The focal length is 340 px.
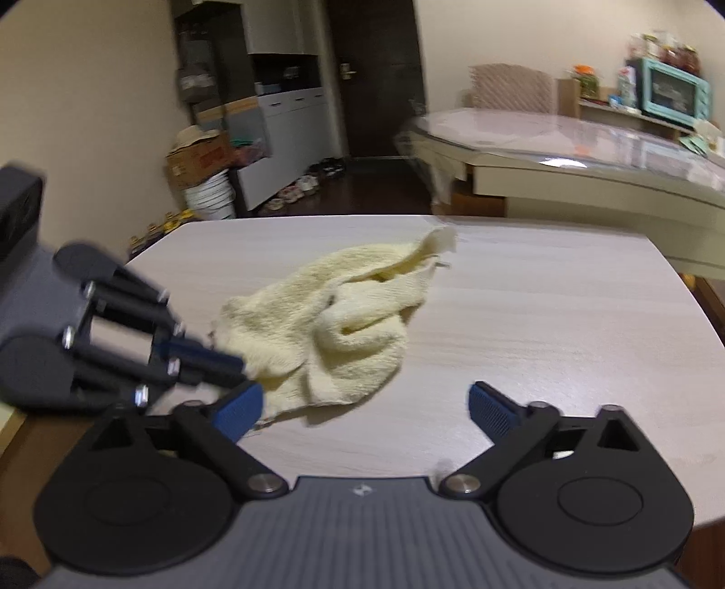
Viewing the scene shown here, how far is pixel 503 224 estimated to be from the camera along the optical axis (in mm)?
394

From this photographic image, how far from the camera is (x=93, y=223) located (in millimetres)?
1304

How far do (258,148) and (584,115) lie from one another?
81.86 inches

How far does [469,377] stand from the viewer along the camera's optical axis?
215mm

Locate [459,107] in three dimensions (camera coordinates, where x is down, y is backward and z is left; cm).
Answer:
(-109.5, -154.9, -52.5)

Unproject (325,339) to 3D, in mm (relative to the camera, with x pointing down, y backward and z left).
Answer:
(19, -212, 24)

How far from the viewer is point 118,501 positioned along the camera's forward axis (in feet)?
0.130

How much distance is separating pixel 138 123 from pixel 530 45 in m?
2.219

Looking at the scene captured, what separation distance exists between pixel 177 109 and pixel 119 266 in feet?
7.448

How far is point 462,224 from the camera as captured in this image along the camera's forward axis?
0.406 m

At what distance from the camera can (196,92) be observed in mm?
1707

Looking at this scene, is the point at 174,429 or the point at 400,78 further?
the point at 400,78

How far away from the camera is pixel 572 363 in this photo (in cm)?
20.7

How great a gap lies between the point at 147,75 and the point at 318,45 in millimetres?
1880

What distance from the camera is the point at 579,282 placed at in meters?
0.280

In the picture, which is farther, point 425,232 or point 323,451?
point 425,232

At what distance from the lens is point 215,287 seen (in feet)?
1.182

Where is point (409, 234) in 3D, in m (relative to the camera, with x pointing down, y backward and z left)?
(-0.090, -0.399, -0.056)

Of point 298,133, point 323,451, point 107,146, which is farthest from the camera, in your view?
point 298,133

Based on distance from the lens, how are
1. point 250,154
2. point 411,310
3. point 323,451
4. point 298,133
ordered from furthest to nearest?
point 298,133 > point 250,154 > point 411,310 > point 323,451

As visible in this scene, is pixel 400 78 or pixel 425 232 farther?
pixel 400 78

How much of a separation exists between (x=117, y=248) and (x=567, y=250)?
1.987 metres

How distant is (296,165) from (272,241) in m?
2.488
